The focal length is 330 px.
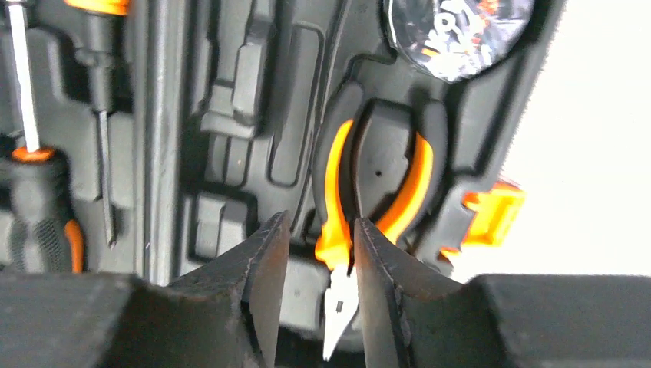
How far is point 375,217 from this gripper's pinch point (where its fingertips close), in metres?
0.031

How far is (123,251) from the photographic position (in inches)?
7.34

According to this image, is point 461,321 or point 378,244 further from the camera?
point 378,244

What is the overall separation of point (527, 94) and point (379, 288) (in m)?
0.103

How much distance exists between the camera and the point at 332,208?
6.38 inches

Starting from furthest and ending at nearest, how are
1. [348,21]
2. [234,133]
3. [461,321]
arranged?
[234,133], [348,21], [461,321]

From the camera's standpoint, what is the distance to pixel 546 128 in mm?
168

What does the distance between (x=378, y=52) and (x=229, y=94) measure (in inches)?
2.68

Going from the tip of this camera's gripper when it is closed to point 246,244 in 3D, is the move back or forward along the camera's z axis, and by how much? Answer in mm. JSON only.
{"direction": "back", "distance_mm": 44}

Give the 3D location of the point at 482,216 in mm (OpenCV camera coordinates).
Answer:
(85, 17, 181)

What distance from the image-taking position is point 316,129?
0.530ft

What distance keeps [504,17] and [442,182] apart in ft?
0.230

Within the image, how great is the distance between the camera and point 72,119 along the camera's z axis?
0.153 meters

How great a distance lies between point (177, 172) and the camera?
16.0cm

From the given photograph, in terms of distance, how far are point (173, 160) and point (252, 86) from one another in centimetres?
5.2

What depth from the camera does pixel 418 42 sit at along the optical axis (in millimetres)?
128

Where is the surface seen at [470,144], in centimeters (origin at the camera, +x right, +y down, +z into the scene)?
(6.2, -1.8, 14.3)

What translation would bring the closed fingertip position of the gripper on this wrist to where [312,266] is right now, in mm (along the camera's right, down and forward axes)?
(-5, 27, 31)

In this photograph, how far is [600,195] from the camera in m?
0.181

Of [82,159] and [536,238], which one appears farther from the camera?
[536,238]

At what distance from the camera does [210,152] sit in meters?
0.177

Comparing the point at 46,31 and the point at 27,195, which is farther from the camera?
the point at 27,195

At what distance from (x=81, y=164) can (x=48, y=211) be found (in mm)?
36

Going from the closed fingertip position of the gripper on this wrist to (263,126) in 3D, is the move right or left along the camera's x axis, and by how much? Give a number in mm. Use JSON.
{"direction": "left", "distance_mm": 28}

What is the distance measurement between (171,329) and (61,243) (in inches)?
7.15

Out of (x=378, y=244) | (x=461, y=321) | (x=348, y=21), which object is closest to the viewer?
(x=461, y=321)

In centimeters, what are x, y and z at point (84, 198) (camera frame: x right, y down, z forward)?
(-12.6, 0.7, 17.0)
